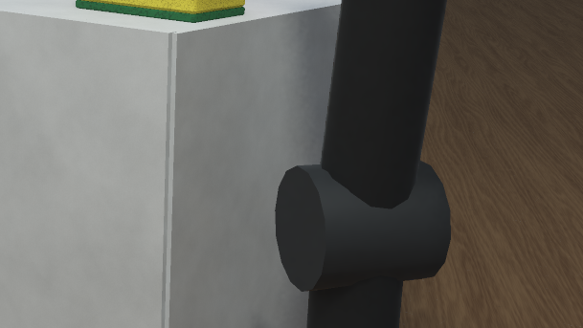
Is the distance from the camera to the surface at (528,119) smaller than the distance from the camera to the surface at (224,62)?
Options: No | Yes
No
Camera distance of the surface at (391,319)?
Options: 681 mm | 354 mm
681 mm
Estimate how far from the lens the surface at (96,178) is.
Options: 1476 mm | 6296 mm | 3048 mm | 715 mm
715 mm
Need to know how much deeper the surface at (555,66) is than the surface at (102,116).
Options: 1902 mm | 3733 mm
1902 mm
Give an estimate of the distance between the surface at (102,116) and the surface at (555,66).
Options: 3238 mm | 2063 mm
2063 mm
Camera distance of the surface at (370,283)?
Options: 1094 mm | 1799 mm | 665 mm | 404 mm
665 mm
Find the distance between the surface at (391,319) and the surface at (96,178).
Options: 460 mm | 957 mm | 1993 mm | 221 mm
221 mm
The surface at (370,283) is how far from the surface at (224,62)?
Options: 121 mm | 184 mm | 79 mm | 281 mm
184 mm
